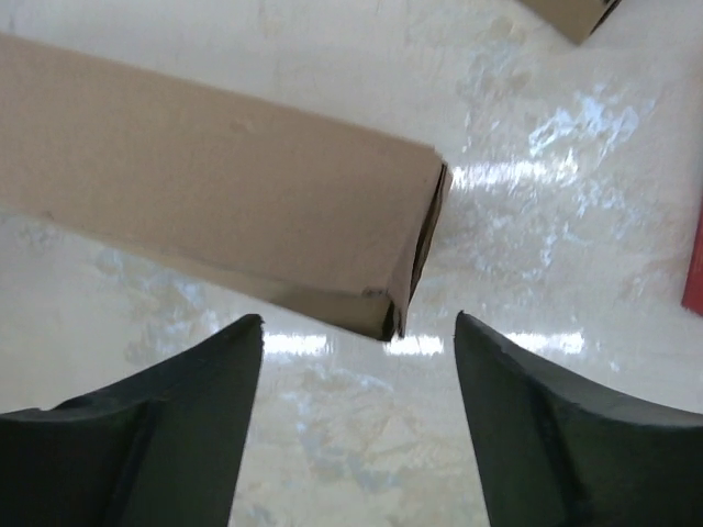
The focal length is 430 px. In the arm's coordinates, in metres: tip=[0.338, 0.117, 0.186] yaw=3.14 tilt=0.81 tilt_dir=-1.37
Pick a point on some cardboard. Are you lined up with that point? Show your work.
Cardboard: pixel (305, 213)
Spot straight below the gripper: (406, 274)
Error right in the image ≈ -0.006 m
Error up in the image ≈ 0.036 m
Image right, in the arm's axes = (cos(yaw), sin(yaw)) = (cos(3.14), sin(3.14)) = (-1.000, 0.002)
Image up, in the arm's axes = (-sin(yaw), cos(yaw)) = (-0.002, -1.000)
Move = error right × image right + error up × image up = -0.006 × (-1.000, 0.002) + 0.036 × (-0.002, -1.000) = (0.006, -0.036) m
Target = tip + move = (0.338, 0.117) + (0.006, -0.036) = (0.344, 0.081) m
Length of the move = √(0.006² + (-0.036)²) = 0.036 m
Lined up (within 0.02 m)? 0.036 ≥ 0.02, so no
